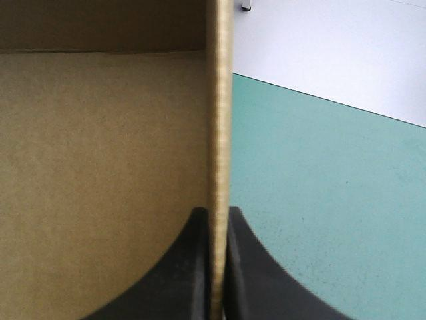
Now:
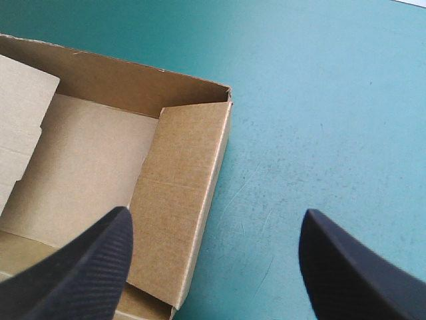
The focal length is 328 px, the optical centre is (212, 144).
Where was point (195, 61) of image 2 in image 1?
hidden
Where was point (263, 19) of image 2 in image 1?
[251, 119]
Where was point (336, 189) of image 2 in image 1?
[317, 284]
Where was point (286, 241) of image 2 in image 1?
out of view
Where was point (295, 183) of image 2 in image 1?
hidden
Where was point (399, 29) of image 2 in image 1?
[370, 135]
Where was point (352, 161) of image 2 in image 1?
[332, 256]
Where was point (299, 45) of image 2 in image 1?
[282, 143]
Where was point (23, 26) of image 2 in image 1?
hidden
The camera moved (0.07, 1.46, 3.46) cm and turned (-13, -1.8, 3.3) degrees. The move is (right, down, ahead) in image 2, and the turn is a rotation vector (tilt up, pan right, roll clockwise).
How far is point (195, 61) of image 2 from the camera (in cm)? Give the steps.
Same point in image 1: hidden, so can't triangulate
Estimated depth ≈ 44.5 cm
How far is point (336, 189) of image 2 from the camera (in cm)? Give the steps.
Same point in image 1: (317, 284)
Lens distortion: small
With the camera's turn undone = (317, 284) rotated by (13, 1.8, -3.3) degrees = (327, 197)
Disparity in x = 327 - 336 = -9 px, too small to triangulate
Estimated depth ≈ 38.2 cm
